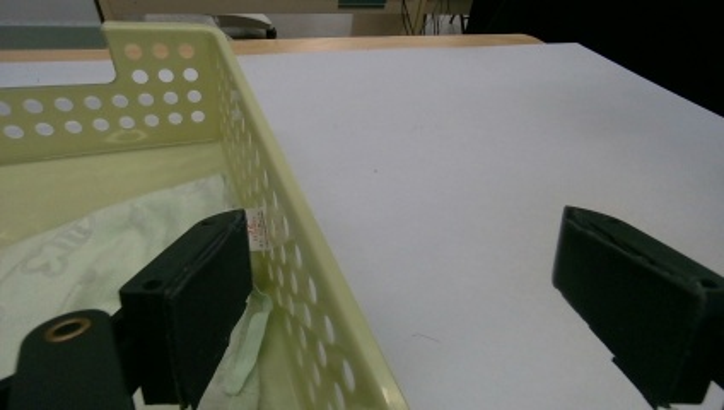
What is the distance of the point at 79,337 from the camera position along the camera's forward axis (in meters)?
0.057

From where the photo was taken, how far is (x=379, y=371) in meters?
0.094

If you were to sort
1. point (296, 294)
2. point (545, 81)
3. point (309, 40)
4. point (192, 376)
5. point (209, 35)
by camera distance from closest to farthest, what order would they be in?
point (192, 376)
point (296, 294)
point (209, 35)
point (545, 81)
point (309, 40)

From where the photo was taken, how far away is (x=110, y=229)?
178mm

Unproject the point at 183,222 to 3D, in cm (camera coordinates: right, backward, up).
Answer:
(-8.7, -17.9, -0.9)

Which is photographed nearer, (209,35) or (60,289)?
(60,289)

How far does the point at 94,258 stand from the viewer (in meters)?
0.167

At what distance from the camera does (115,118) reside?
245 mm

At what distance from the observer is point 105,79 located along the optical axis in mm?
325

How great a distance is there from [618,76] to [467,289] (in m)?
0.499

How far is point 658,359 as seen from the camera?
65 millimetres

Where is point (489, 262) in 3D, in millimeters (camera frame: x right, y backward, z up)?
(81, -237, -36)

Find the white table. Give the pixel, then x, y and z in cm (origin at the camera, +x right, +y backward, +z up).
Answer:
[477,146], at (10.4, -33.6, 5.4)

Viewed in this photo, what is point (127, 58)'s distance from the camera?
0.228m

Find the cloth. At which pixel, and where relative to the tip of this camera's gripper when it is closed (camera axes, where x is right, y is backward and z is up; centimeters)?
[103, 257], offset (-12.8, -5.4, -1.6)

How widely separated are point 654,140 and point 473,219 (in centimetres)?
28.3

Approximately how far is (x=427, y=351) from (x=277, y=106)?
246 mm

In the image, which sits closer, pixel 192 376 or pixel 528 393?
pixel 192 376

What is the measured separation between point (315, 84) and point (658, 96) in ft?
1.510
